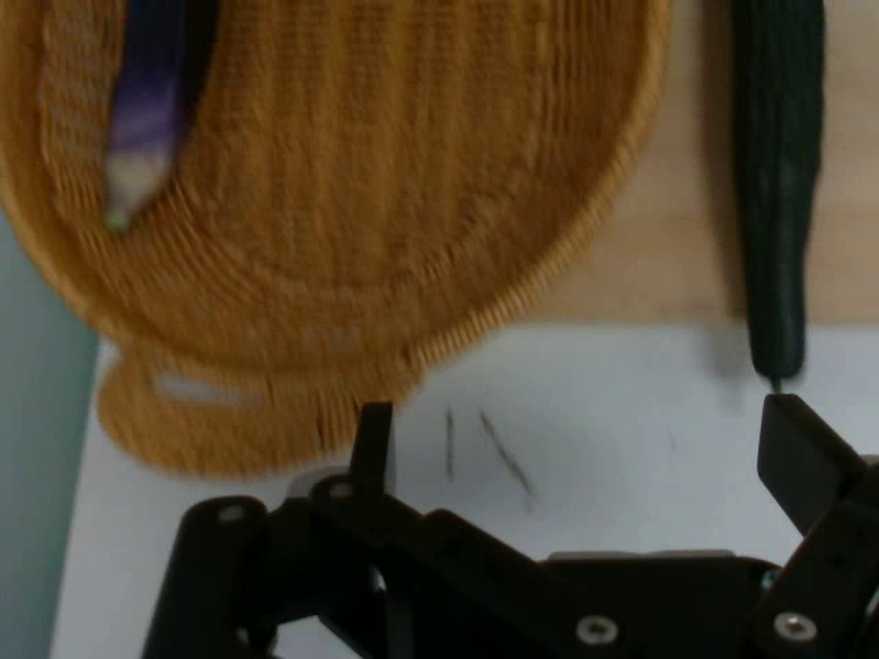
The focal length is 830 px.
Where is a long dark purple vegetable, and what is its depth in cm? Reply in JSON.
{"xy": [169, 33], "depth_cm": 35.4}
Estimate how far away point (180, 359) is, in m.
0.341
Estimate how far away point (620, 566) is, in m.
0.118
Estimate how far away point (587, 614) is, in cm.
9.7
